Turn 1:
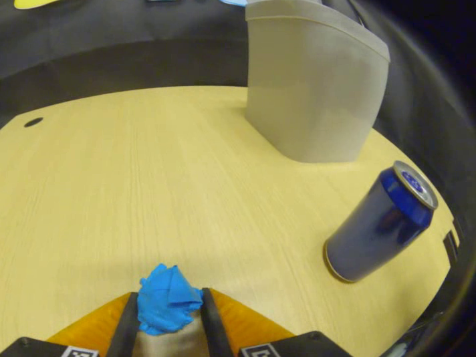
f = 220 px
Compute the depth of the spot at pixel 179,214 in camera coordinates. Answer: 21.1 cm
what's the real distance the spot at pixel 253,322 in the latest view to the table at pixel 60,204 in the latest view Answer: 24.3 cm
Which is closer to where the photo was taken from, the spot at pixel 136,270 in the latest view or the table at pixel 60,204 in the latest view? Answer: the spot at pixel 136,270 in the latest view
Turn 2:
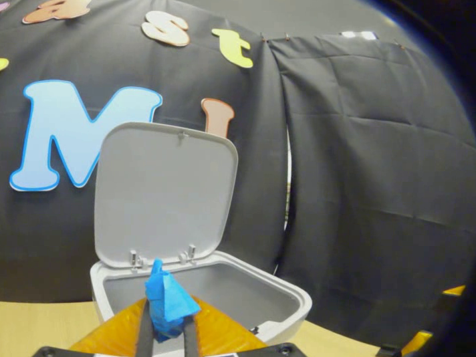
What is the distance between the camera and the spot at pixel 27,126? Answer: 32.1 cm
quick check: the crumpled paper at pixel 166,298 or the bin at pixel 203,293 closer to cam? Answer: the crumpled paper
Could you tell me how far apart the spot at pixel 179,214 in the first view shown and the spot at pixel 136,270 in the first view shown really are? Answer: 8.0 cm
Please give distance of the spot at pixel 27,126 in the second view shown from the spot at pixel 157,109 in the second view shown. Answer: 39.5 cm
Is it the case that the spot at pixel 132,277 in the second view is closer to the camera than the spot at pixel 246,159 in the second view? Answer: yes
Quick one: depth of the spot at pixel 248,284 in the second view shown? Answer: 27.2 cm
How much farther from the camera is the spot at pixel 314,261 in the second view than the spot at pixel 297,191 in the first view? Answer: 56.5 cm
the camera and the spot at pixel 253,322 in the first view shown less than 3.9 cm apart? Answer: no
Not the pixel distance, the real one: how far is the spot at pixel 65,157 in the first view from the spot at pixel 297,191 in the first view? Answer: 35.4 cm
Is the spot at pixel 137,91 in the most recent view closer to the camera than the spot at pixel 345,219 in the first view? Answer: no
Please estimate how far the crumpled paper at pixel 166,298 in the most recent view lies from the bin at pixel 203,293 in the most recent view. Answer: 26.1 cm
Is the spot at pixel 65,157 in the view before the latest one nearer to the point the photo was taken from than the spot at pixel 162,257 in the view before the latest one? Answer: no
